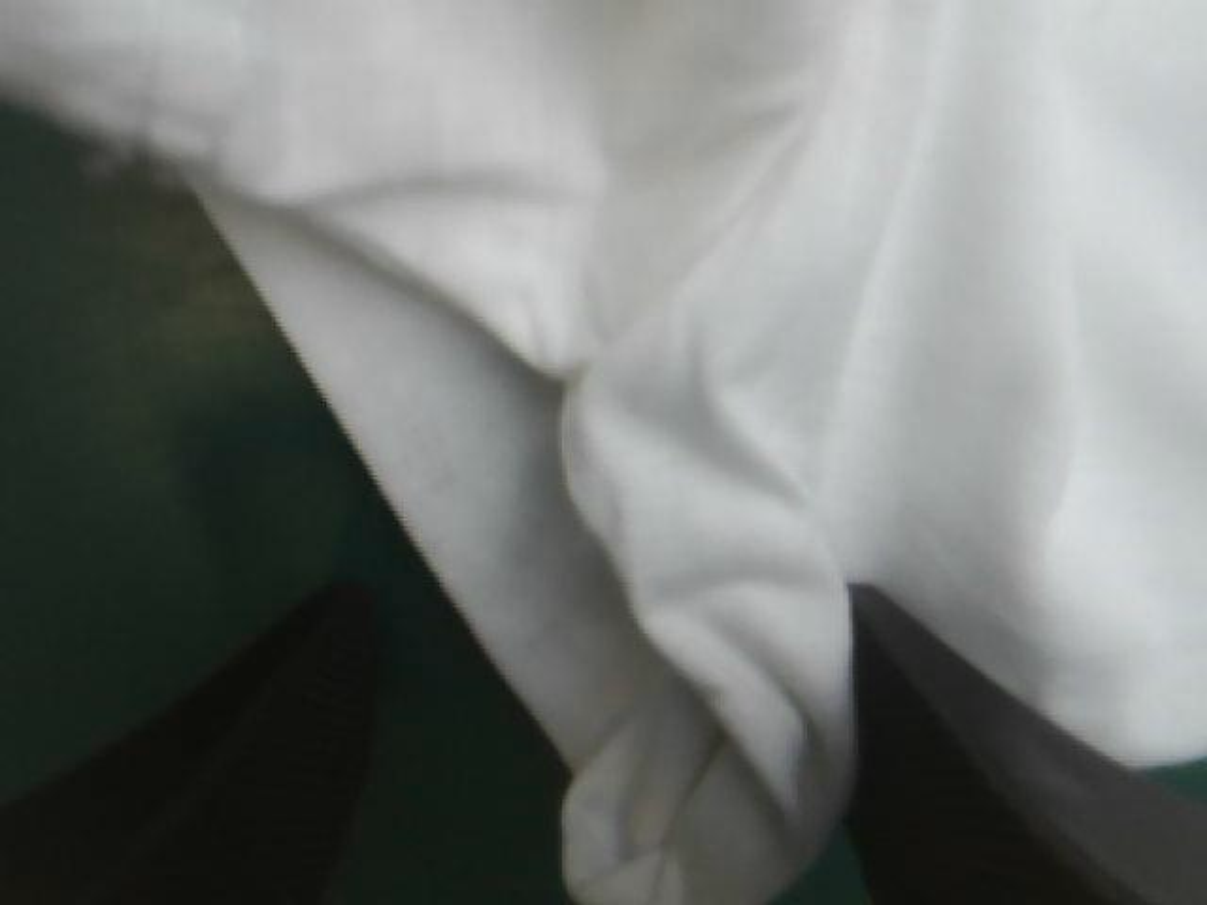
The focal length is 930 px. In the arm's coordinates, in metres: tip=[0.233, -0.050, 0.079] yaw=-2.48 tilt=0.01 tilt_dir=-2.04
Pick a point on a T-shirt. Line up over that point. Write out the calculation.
T-shirt: pixel (717, 625)
Where the gripper would land: (607, 651)
Error right in the picture ~ 0.012 m
Error up in the picture ~ 0.012 m
Picture right, in the arm's axes = (cos(yaw), sin(yaw)) = (cos(-2.48), sin(-2.48)) = (-0.789, -0.614)
Picture up, in the arm's axes = (-sin(yaw), cos(yaw)) = (0.614, -0.789)
Move = error right * picture right + error up * picture up = 0.012 * (-0.789, -0.614) + 0.012 * (0.614, -0.789) = (-0.002, -0.017) m
Goal = tip + move = (0.233, -0.050) + (-0.002, -0.017) = (0.231, -0.067) m
Distance to move = sqrt((-0.002)**2 + (-0.017)**2) = 0.017 m
Lined up already (within 0.02 m)? 0.017 < 0.02, so yes
